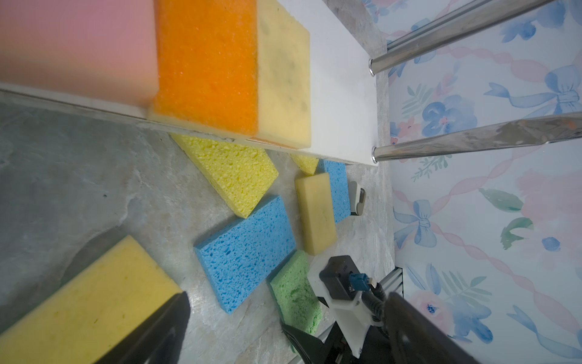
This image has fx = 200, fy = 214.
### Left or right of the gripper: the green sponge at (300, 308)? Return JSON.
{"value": "right"}

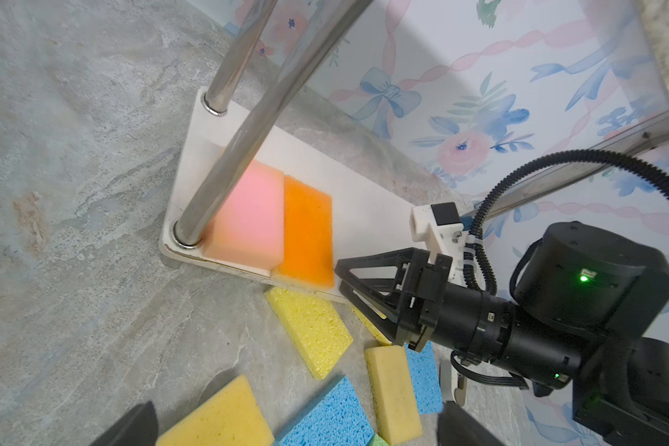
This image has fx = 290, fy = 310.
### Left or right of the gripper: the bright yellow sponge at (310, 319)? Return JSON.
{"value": "right"}

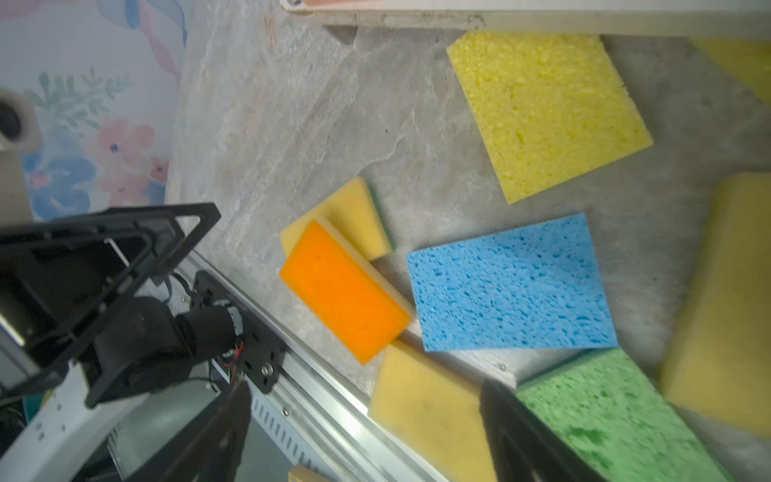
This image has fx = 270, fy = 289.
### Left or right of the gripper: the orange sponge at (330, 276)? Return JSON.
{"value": "left"}

